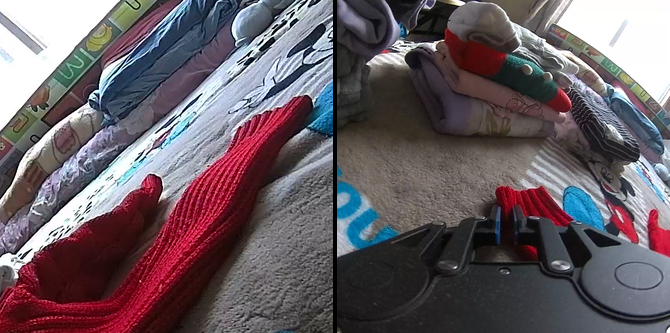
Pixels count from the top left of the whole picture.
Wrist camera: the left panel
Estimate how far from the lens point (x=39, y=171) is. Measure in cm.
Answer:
153.6 cm.
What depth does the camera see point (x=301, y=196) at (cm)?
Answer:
18.7 cm.
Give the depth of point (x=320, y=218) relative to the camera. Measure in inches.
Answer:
6.4 in.
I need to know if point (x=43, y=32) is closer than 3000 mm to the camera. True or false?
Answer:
True.
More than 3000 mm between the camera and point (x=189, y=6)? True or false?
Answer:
False.
